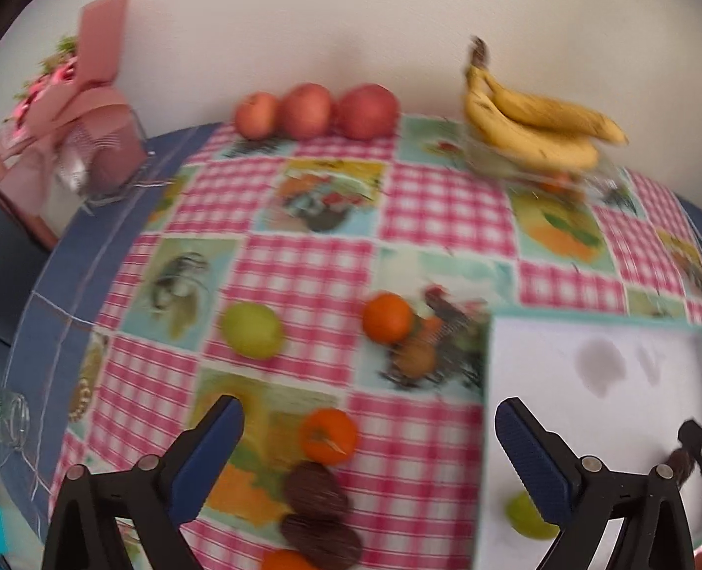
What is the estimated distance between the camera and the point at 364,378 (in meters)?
0.203

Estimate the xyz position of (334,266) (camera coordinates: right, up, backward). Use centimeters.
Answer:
(-1.4, 1.5, -25.2)

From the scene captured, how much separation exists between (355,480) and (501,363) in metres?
0.130

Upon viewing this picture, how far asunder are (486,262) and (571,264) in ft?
0.287

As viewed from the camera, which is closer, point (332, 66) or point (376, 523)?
point (376, 523)

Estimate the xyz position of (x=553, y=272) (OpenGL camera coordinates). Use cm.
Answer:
(17.7, 1.4, -22.4)

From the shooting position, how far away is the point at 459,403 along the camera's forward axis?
0.186 metres

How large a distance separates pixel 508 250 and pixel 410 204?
0.101 m

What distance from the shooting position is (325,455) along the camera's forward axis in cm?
15.4

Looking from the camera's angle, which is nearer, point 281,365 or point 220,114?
point 281,365

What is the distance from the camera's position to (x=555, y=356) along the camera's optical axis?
190 mm

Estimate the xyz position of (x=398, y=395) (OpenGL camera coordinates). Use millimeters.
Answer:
(32, -75, -195)

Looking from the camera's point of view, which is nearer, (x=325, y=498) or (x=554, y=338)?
(x=325, y=498)

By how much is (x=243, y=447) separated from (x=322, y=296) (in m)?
0.130

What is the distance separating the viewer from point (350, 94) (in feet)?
1.035

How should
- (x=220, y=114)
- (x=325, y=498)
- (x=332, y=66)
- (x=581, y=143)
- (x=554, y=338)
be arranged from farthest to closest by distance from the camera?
(x=220, y=114) > (x=332, y=66) > (x=581, y=143) > (x=554, y=338) > (x=325, y=498)

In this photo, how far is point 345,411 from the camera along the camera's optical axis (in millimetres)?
192

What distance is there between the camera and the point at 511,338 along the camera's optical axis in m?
0.202

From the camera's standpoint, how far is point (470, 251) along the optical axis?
0.799ft

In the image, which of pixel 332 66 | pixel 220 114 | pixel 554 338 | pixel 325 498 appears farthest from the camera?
pixel 220 114

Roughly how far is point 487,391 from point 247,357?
0.171m

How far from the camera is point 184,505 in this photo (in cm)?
5.7

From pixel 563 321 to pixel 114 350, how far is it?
15.92 inches
